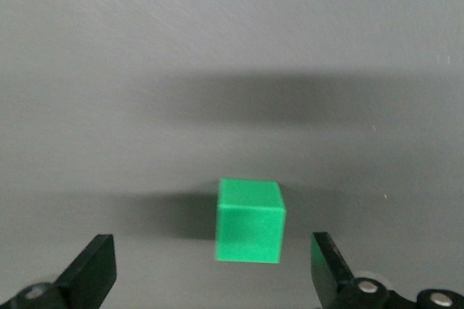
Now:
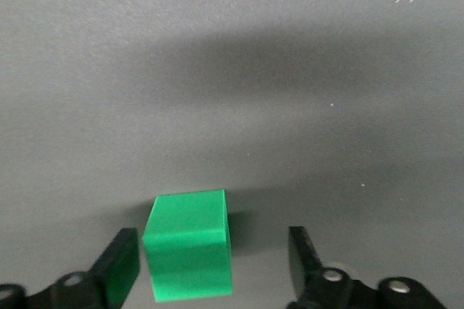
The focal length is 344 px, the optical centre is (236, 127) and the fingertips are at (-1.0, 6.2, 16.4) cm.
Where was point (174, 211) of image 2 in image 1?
[237, 190]
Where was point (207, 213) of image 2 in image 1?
[264, 196]
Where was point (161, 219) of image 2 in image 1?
[228, 194]
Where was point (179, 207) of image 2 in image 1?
[241, 189]
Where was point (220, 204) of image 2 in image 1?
[275, 191]
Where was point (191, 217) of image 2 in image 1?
[251, 197]
